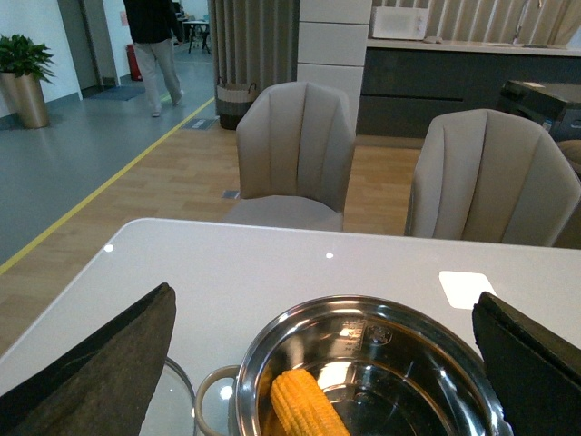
- Say whether I should move up or down, in my camera's view, to point at the pot at [396, 374].
= down
- What side-to-side motion aligns the claw with the pot at [396, 374]? In m, please. Roughly is fine. Count right as positive.
= 0.11
- The corn at [305, 412] is how far from the camera? In m, please. Roughly is fine.
= 0.34
- how far forward must the claw go to be level with the pot at [396, 374]
In m, please. Roughly is fine.
= 0.19
- Point the gripper at the corn at [305, 412]: going by the camera picture, up or down?
= down
